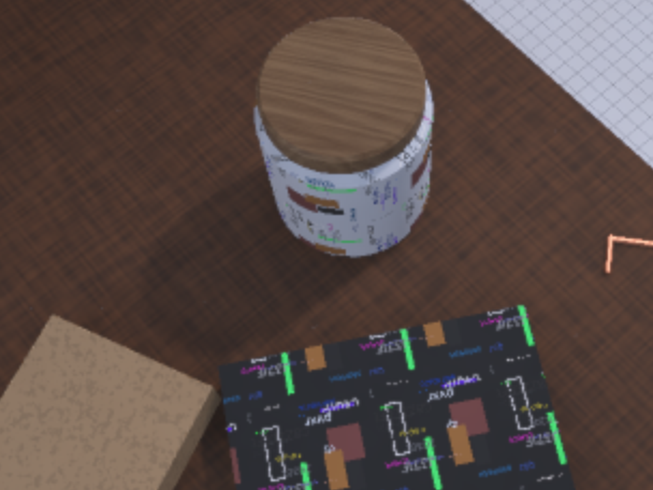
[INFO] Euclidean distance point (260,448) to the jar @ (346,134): 159 mm
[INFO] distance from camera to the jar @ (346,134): 443 mm
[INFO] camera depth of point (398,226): 510 mm
